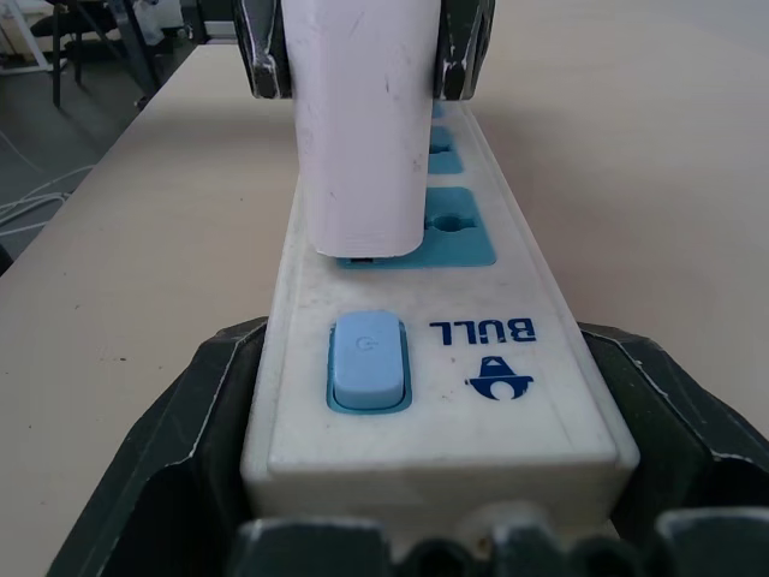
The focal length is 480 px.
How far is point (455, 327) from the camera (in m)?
0.078
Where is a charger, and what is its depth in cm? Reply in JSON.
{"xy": [359, 120], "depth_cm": 7.2}
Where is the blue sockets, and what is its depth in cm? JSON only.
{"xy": [449, 228], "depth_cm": 10.6}
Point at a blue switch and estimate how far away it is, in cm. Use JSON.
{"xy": [367, 357], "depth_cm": 7.0}
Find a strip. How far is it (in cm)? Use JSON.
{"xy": [409, 361], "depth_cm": 7.3}
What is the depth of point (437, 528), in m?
0.068
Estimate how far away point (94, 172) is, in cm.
21.7
